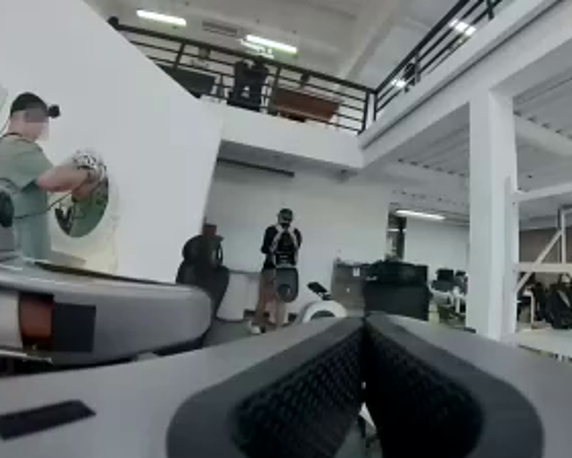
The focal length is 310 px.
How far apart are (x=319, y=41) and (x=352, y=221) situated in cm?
446.3

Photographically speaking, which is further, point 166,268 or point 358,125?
point 358,125

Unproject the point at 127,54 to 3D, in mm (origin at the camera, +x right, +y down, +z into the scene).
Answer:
(-1353, -1324, 2237)

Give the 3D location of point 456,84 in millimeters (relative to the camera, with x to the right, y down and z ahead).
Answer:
(1330, -1128, 2023)

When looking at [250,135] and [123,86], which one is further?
[250,135]

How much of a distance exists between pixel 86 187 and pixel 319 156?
2.72m

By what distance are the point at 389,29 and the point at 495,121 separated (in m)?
3.68

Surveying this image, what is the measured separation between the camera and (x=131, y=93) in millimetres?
2259

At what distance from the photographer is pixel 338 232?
17.021 ft

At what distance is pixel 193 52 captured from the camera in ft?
14.62

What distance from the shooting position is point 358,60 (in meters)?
5.31

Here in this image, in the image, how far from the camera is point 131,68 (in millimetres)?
2253

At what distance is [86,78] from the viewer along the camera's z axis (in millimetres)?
2157

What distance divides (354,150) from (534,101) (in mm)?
2431

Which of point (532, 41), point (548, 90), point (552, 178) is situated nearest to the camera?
point (532, 41)

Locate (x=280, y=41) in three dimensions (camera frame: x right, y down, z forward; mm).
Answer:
(-291, -4259, 6427)

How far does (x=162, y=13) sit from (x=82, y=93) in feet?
19.28

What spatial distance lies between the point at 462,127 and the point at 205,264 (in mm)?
2828

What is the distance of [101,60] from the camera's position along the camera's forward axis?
85.72 inches

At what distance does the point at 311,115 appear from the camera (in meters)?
4.19

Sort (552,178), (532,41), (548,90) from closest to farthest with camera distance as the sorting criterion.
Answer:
(532,41)
(548,90)
(552,178)

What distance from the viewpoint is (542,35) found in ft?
3.78
